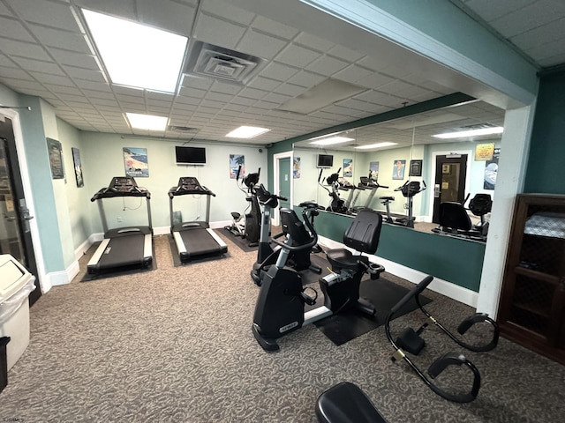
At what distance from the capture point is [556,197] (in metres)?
1.85

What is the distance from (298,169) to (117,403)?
5.36 metres

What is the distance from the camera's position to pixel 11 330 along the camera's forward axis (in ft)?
5.97

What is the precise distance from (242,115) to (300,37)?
7.25 feet

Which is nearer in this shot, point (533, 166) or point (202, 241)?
point (533, 166)

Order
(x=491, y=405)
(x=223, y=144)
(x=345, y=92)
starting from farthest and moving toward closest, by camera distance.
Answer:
(x=223, y=144) → (x=345, y=92) → (x=491, y=405)

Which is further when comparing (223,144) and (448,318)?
(223,144)

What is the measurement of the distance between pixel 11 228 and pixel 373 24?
3986mm

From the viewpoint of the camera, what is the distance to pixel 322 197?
5934 millimetres

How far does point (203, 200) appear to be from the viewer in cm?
637

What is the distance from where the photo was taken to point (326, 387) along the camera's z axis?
1.68 metres

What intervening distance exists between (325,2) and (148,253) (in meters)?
4.24

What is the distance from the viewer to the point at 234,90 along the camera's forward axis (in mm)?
2678

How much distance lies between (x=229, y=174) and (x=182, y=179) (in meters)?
1.59

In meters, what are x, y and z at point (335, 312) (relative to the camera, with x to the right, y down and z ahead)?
(0.58, 1.11, 2.50)

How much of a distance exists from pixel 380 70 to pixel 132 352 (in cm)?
345

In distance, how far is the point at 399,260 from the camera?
3488mm

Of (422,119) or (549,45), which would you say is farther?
(422,119)

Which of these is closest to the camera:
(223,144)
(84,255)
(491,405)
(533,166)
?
(491,405)

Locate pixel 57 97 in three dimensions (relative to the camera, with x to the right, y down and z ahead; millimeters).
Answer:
(-2810, -1430, 2848)

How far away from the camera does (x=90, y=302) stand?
278 cm

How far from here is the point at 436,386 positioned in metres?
1.68

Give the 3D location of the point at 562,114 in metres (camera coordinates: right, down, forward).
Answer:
(2.48, -0.86, 2.01)
